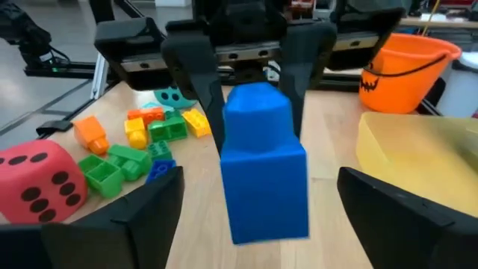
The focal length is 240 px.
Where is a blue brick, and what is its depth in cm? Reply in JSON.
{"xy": [263, 154], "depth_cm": 9.7}
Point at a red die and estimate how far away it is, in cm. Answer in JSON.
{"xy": [43, 190], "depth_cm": 25.9}
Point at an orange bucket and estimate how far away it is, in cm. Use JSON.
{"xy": [414, 57], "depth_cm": 39.9}
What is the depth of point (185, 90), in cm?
16.9
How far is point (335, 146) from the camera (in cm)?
40.9
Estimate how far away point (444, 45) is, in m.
0.45
